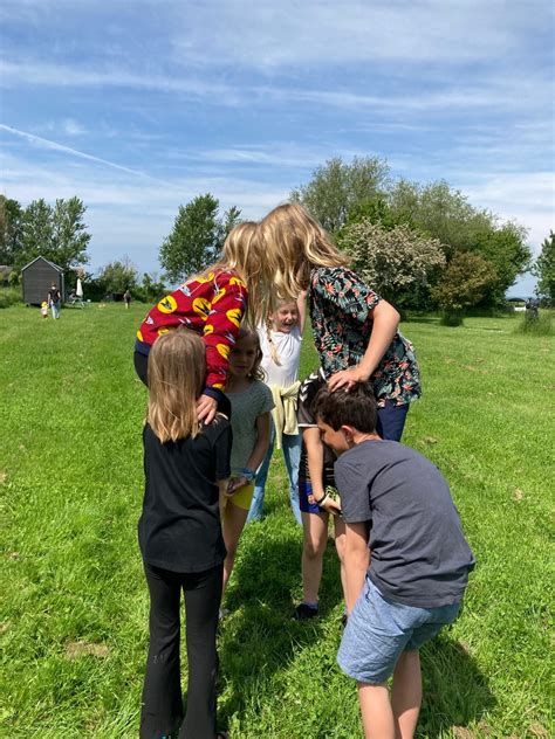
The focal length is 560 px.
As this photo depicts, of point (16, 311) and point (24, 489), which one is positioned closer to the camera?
point (24, 489)

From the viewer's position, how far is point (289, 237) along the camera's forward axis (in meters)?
2.64

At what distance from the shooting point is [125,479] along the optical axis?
5.42 metres

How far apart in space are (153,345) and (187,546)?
0.82 meters

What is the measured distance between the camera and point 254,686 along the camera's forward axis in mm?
2812

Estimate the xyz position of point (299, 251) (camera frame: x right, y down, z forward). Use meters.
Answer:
(0.10, -0.56, 2.67)

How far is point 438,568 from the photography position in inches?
79.7

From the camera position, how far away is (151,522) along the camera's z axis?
2.29m

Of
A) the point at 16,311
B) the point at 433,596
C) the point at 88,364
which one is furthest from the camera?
the point at 16,311

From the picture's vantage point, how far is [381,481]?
211 centimetres

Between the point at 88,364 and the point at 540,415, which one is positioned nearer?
the point at 540,415

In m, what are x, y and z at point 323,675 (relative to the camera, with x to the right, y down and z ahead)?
(0.24, 1.60, 2.93)

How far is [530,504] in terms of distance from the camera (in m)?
5.23

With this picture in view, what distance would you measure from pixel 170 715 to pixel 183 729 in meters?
0.10

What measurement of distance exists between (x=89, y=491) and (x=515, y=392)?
28.8 feet

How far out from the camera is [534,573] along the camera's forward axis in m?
3.91

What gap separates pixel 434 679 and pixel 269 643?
2.94 feet

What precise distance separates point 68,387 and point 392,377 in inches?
326

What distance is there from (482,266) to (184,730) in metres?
46.0

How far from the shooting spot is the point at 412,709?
2.31 m

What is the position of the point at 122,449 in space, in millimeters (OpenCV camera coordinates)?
(-1772, 916, 6406)

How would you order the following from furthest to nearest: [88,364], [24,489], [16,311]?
[16,311], [88,364], [24,489]

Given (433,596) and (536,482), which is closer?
(433,596)
